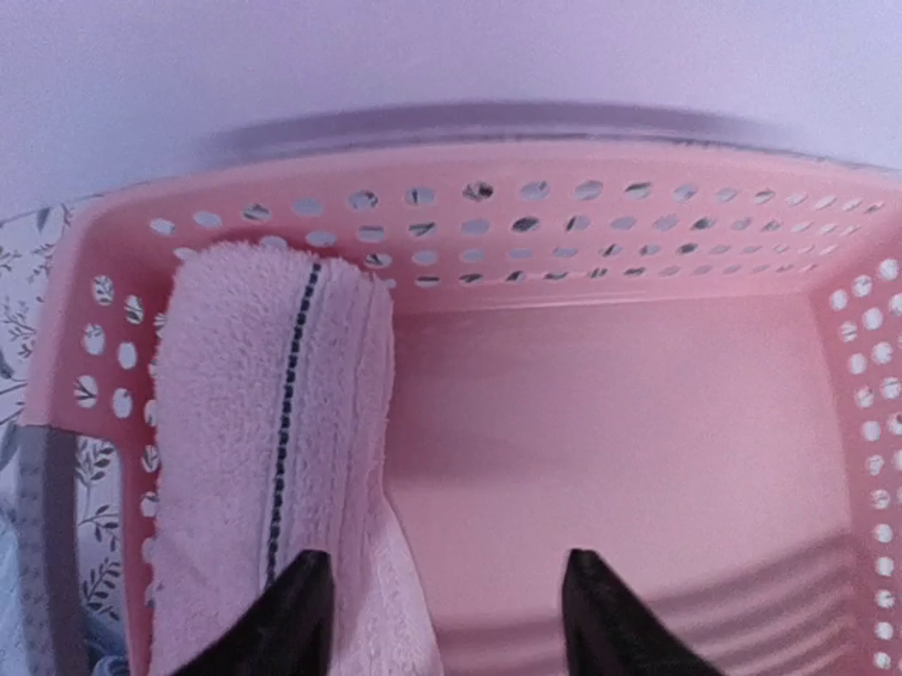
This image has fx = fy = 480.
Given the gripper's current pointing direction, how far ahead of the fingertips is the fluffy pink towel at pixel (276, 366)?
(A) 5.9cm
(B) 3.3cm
B
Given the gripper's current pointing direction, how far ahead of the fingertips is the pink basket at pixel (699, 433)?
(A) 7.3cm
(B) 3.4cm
A
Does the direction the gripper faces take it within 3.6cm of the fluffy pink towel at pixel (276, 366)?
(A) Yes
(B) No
B
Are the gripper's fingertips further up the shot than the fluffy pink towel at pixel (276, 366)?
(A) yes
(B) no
B
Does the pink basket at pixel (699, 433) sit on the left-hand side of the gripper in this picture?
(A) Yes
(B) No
B
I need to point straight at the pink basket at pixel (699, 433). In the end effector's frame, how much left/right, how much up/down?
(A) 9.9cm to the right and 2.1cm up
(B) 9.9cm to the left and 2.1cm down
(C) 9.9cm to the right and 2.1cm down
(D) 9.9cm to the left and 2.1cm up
C
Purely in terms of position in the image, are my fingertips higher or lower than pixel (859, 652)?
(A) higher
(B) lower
A
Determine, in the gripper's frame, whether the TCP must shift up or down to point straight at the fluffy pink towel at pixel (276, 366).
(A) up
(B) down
A
